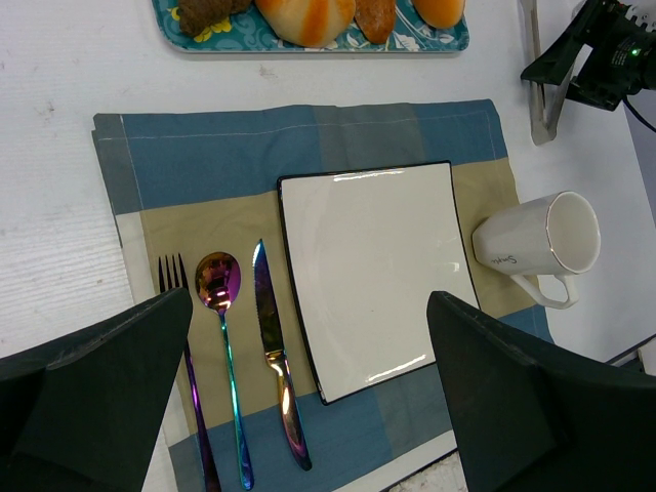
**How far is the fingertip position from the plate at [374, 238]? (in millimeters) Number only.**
275

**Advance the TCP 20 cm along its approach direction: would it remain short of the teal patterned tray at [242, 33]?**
yes

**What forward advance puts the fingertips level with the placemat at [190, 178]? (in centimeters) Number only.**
19.3

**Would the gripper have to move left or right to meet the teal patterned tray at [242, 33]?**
left

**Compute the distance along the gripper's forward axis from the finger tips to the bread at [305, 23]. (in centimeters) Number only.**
32.5

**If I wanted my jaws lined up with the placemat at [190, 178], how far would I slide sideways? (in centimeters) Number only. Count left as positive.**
11.4

